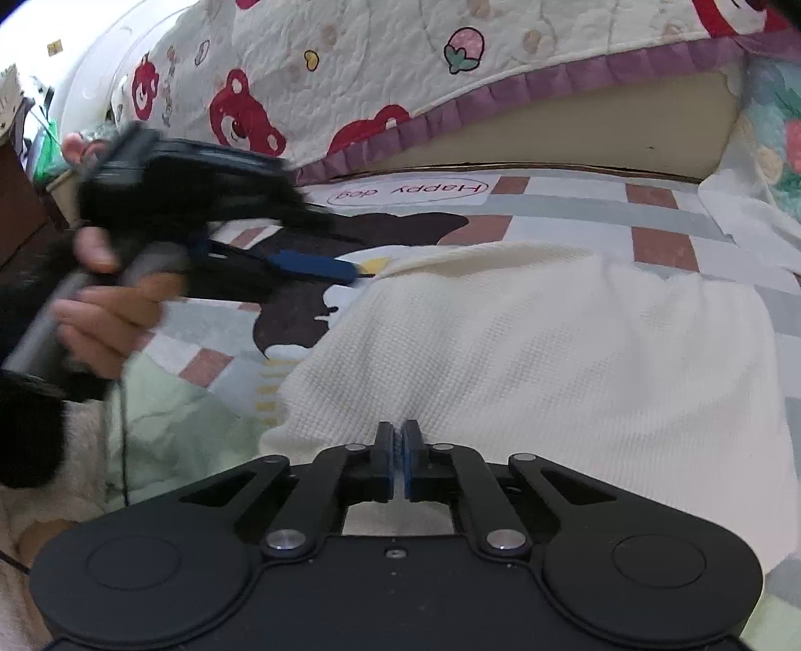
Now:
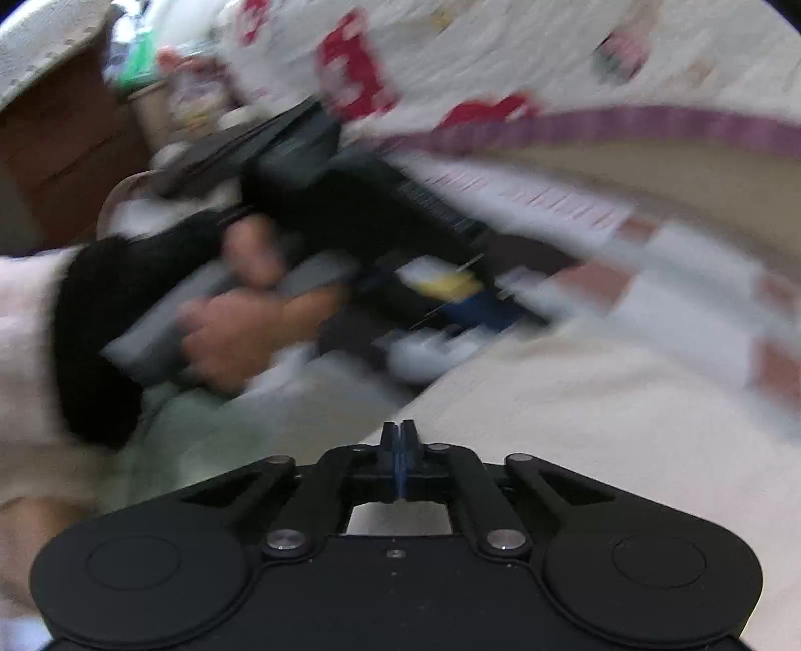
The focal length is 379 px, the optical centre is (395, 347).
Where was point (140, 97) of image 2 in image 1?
[56, 187]
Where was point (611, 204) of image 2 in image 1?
[485, 175]
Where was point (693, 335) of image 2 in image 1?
[578, 239]
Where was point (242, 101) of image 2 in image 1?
hidden
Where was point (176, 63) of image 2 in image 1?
[82, 149]
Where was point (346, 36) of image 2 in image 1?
[231, 94]
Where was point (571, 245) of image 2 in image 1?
[458, 210]
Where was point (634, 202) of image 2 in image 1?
[508, 166]
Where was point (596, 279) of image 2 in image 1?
[484, 226]
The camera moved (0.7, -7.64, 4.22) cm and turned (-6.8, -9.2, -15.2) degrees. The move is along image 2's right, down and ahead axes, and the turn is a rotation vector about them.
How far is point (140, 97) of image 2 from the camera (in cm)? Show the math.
Match in image 1: (56, 187)
Lens distortion: too large to triangulate
Estimated depth ≈ 79.5 cm
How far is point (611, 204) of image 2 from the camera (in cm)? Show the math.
Match in image 1: (485, 175)
Lens distortion: too large to triangulate
Estimated depth ≈ 40.6 cm
